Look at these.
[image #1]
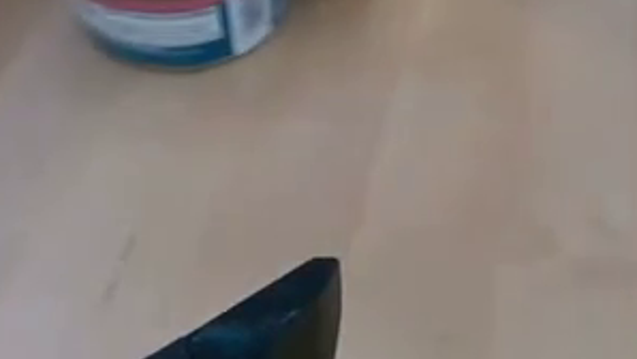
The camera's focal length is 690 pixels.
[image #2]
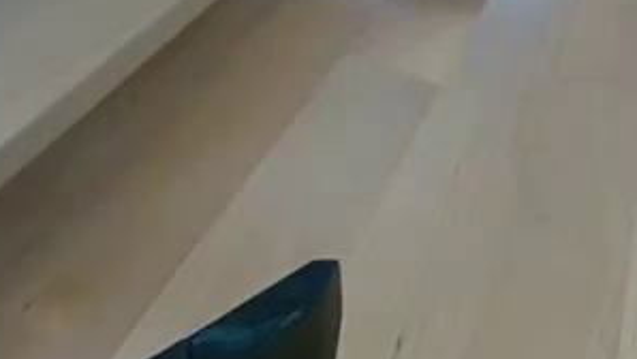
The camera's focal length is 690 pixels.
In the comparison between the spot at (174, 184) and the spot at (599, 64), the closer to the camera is the spot at (174, 184).
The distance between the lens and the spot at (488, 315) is 22.1 cm.
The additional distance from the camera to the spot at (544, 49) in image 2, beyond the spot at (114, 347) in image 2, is 12.2 cm.
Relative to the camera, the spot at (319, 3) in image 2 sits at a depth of 34.4 cm.
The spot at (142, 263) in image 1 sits 21.1 cm from the camera.
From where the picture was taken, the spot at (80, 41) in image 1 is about 26.2 cm away.
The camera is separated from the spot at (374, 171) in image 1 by 22.6 cm.
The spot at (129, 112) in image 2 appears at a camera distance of 27.9 cm.
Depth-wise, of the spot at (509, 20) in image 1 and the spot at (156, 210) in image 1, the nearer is the spot at (156, 210) in image 1.
